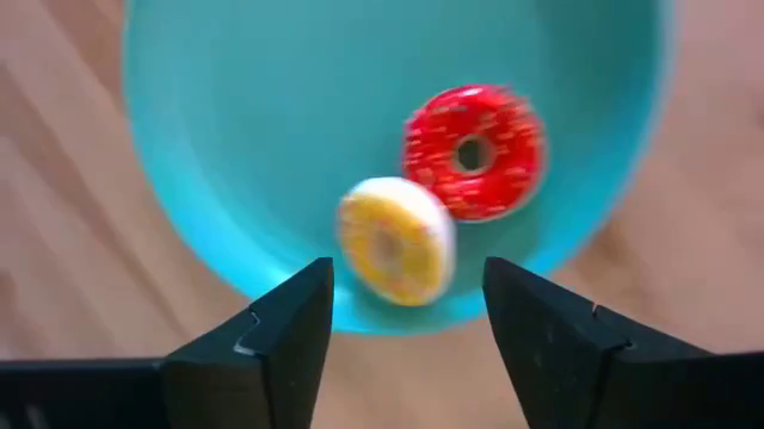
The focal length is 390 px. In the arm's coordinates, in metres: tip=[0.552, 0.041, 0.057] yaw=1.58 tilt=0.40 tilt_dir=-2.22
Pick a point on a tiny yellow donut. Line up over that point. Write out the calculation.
Tiny yellow donut: at (396, 242)
Spot straight below the gripper: (431, 262)
Gap right in the image ≈ -0.013 m
Gap up in the image ≈ 0.005 m
Image right, in the arm's axes = (cos(yaw), sin(yaw)) = (cos(1.58), sin(1.58)) = (-0.009, 1.000)
Image up, in the arm's axes = (-sin(yaw), cos(yaw)) = (-1.000, -0.009)
Move = gap right × image right + gap up × image up = -0.013 × (-0.009, 1.000) + 0.005 × (-1.000, -0.009) = (-0.005, -0.013) m
Target = tip + move = (0.552, 0.041) + (-0.005, -0.013) = (0.547, 0.028) m
Distance to move = √((-0.005)² + (-0.013)²) = 0.014 m
Lined up already (within 0.02 m)? 0.014 < 0.02, so yes
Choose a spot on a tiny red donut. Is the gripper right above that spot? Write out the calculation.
Tiny red donut: at (474, 151)
Spot straight below the gripper: (431, 262)
Gap right in the image ≈ 0.010 m
Gap up in the image ≈ 0.037 m
Image right, in the arm's axes = (cos(yaw), sin(yaw)) = (cos(1.58), sin(1.58)) = (-0.009, 1.000)
Image up, in the arm's axes = (-sin(yaw), cos(yaw)) = (-1.000, -0.009)
Move = gap right × image right + gap up × image up = 0.010 × (-0.009, 1.000) + 0.037 × (-1.000, -0.009) = (-0.037, 0.010) m
Target = tip + move = (0.552, 0.041) + (-0.037, 0.010) = (0.515, 0.051) m
Distance to move = √((-0.037)² + 0.010²) = 0.038 m
Lined up (within 0.02 m)? 0.038 ≥ 0.02, so no
